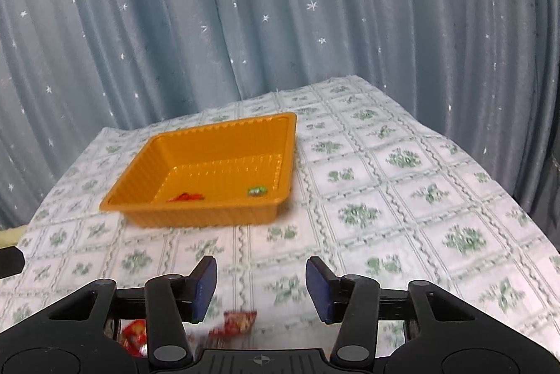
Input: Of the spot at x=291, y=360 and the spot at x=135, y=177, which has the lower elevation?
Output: The spot at x=135, y=177
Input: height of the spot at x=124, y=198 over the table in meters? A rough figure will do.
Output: 0.04 meters
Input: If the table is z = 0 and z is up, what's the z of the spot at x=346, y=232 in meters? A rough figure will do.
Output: 0.00 meters
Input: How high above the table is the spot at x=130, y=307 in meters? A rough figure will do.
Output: 0.20 meters
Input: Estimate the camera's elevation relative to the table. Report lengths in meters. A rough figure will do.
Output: 0.27 meters
